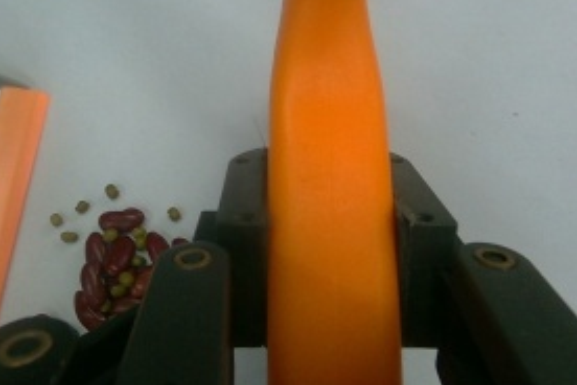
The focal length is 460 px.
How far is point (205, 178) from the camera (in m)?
0.16
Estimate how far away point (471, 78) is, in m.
0.17
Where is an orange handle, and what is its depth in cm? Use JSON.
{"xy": [333, 293], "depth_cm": 7.6}
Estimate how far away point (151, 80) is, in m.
0.18
